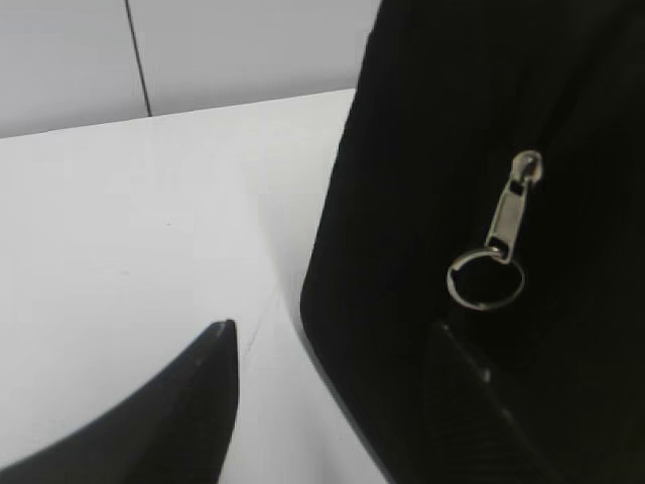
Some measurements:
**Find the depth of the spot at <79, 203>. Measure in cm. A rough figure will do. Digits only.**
28

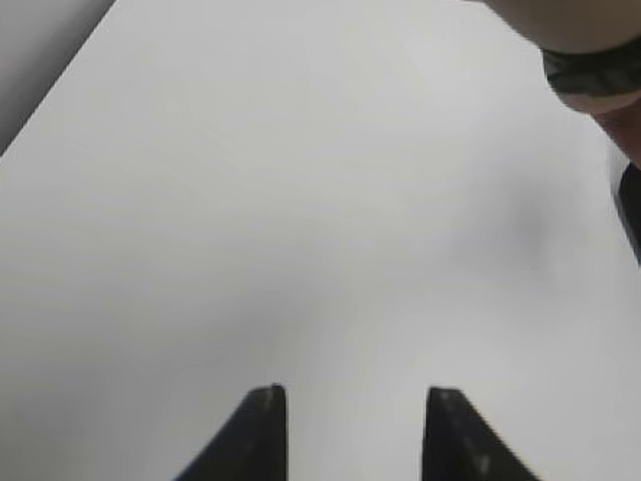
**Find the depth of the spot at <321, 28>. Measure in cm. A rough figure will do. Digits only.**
65

